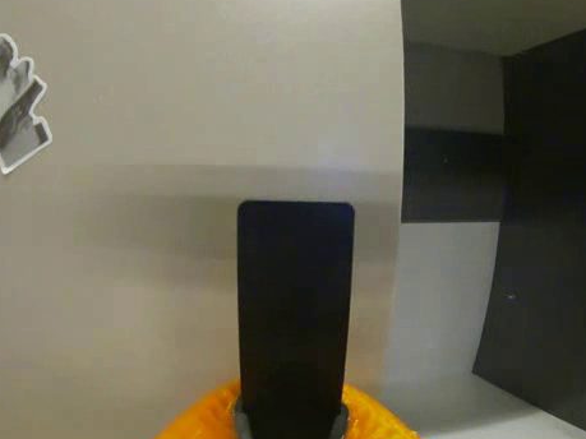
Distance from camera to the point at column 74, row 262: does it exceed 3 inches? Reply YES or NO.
YES
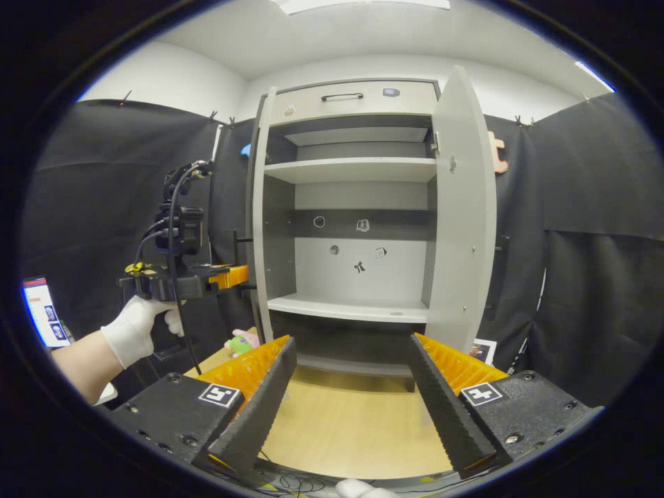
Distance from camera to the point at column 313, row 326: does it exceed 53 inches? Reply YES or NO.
NO
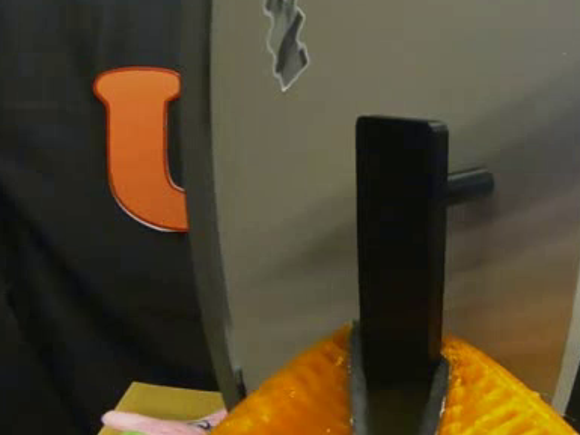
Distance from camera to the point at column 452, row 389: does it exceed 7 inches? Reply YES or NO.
NO
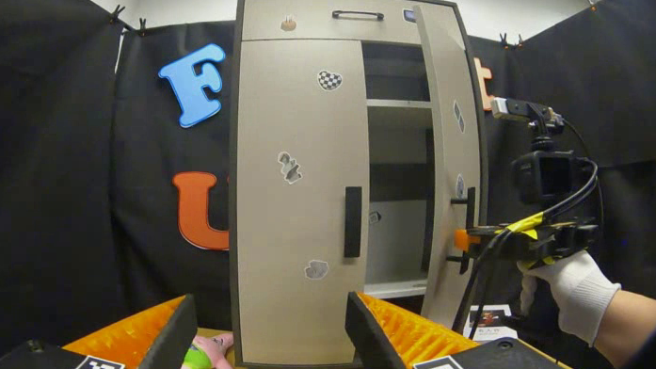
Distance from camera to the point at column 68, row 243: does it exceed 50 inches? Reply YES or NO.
NO
